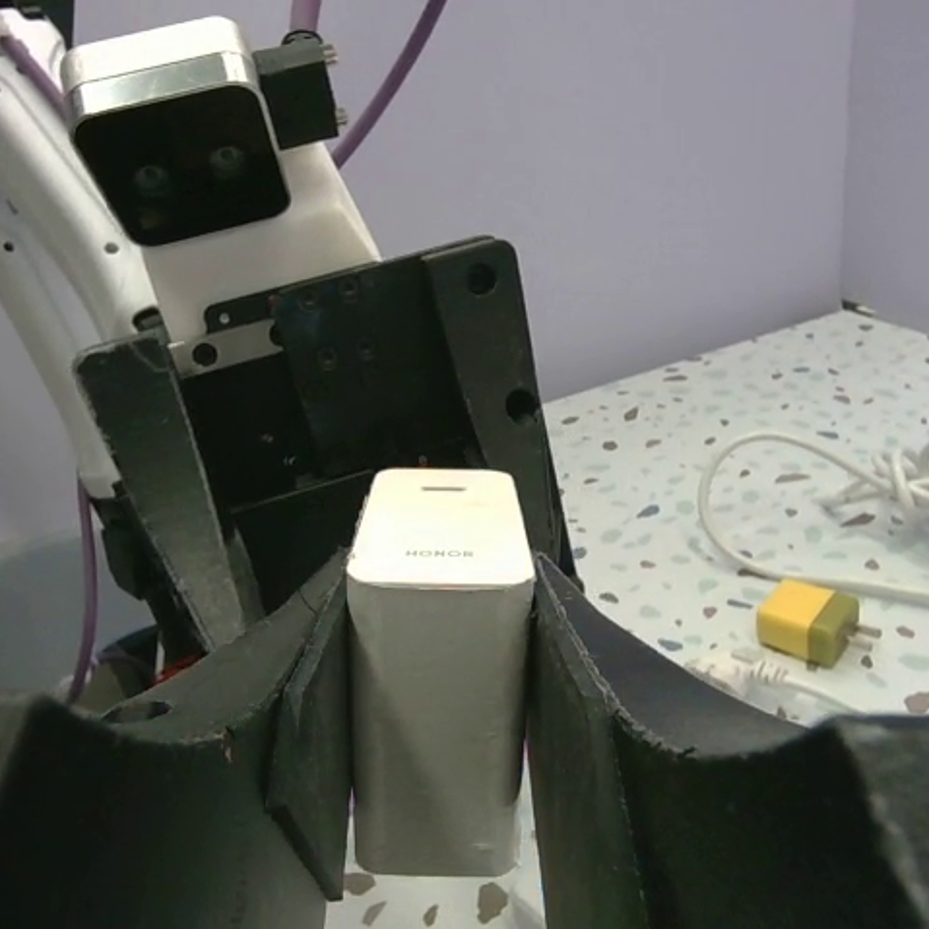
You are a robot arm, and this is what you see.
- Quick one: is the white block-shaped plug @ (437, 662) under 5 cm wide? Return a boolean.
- True
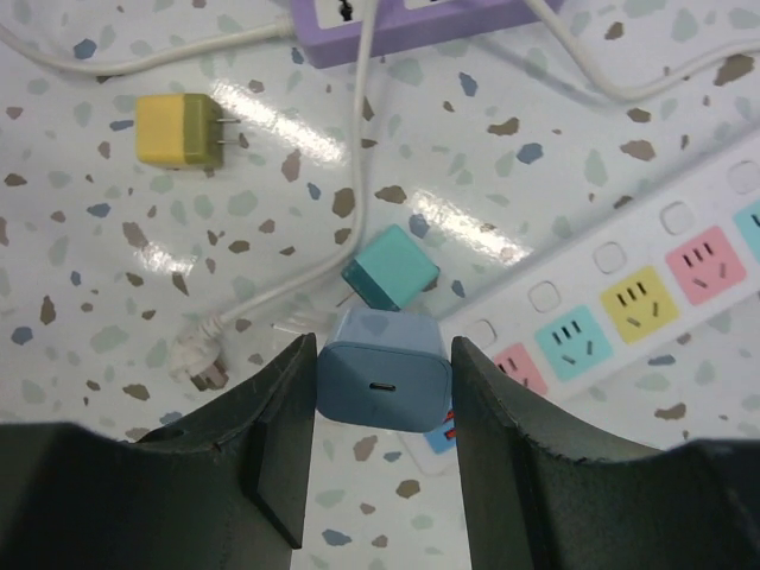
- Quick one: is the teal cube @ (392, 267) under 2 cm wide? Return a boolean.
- False
